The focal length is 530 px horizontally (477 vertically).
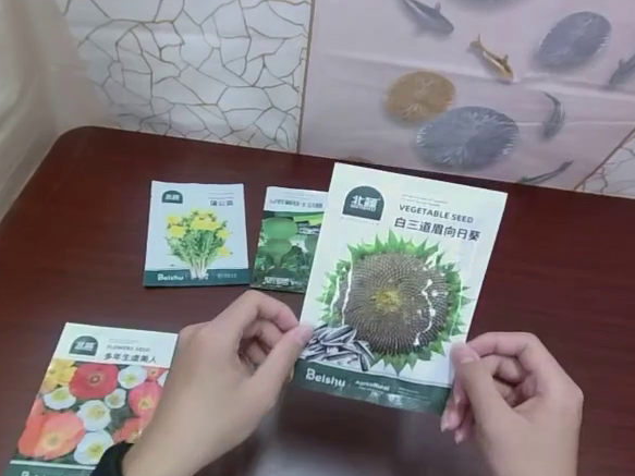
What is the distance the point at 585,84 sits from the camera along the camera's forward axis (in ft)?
1.919

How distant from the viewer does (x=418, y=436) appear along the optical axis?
48.0 cm

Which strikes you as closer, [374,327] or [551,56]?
[374,327]

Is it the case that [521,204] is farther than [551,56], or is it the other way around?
[521,204]

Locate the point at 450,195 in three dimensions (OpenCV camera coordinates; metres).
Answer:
(0.085, -0.030, 0.343)

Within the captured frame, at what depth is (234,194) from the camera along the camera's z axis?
2.226 feet

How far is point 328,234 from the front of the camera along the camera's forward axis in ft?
1.149

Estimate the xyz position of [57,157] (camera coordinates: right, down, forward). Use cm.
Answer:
(-35.4, -12.0, 70.9)

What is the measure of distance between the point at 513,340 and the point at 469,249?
7.2cm

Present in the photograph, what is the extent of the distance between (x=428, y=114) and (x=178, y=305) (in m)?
0.386

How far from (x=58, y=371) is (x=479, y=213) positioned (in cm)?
41.5

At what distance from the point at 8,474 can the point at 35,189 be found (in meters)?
0.382

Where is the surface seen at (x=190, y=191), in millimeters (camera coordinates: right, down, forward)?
(-163, -66, 671)

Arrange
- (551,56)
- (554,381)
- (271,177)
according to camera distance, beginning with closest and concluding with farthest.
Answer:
(554,381) → (551,56) → (271,177)

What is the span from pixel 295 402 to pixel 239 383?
204mm

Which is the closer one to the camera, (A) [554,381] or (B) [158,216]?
(A) [554,381]

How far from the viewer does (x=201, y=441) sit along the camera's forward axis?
29.3 cm

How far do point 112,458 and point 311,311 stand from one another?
0.524 feet

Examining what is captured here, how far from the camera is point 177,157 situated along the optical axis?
2.372 feet

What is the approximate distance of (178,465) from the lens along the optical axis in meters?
0.290

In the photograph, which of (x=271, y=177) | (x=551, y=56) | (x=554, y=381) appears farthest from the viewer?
(x=271, y=177)

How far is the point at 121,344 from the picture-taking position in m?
0.518

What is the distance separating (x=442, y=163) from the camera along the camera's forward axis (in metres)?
0.727
